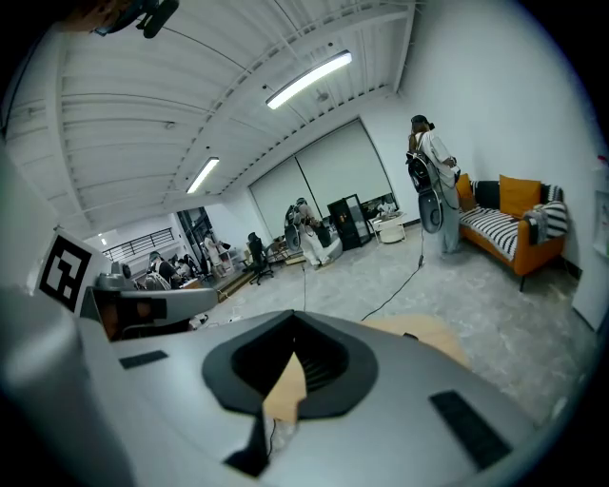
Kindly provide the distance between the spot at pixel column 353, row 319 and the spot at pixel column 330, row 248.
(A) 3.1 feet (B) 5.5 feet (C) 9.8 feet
B

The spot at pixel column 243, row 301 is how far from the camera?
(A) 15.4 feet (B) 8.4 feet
B

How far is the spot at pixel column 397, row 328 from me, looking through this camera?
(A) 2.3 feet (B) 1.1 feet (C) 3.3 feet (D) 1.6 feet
D

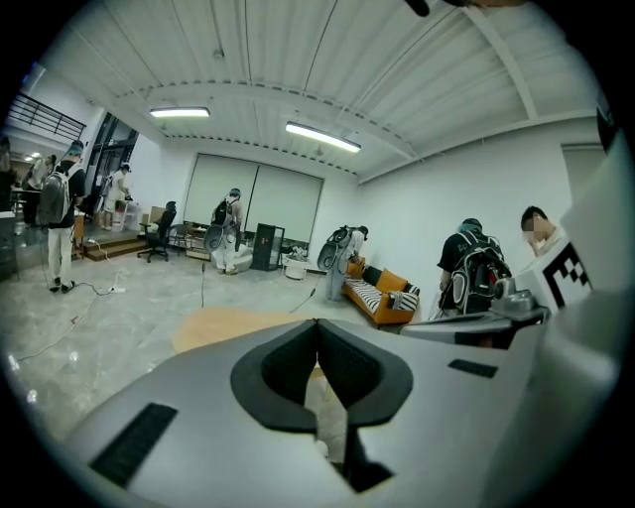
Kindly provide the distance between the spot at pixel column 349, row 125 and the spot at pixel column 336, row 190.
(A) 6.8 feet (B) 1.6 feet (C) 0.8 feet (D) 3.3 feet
A

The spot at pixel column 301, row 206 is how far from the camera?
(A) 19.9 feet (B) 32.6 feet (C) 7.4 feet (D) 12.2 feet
D

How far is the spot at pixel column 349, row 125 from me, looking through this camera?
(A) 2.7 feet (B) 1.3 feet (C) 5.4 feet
C

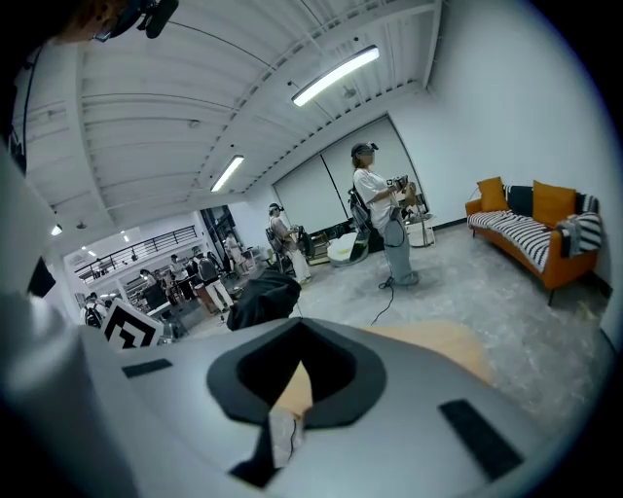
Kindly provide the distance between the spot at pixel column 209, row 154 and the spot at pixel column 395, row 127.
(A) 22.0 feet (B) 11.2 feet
B

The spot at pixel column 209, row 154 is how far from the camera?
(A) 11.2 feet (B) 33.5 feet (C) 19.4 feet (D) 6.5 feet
D

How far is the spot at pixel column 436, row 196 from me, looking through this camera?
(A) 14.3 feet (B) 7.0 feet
B

